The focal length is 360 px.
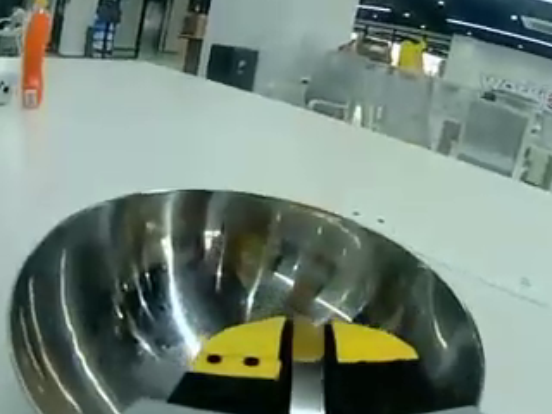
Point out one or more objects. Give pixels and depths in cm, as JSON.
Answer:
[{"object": "orange bottle", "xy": [35, 54], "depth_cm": 57.0}, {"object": "bowl", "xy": [112, 302], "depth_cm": 17.6}]

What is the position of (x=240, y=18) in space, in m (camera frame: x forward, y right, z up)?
(2.959, -0.349, 1.687)

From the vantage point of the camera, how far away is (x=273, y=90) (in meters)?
2.91

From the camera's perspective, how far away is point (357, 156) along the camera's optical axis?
2.520ft

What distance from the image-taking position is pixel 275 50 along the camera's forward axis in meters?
2.81

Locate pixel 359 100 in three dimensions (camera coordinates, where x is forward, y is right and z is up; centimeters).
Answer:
(224.8, 54.3, 68.5)

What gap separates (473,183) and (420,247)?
432mm

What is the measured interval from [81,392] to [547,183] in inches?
97.61

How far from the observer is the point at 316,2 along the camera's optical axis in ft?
9.38

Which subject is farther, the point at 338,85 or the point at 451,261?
the point at 338,85

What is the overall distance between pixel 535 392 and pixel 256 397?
261mm

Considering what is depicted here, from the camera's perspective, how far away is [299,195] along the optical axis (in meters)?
0.51

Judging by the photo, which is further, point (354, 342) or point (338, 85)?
point (338, 85)

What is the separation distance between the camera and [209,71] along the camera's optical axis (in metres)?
2.93

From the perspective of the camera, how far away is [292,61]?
2913mm

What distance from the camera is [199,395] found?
0.248ft

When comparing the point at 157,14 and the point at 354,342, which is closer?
the point at 354,342

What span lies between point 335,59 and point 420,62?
620 millimetres
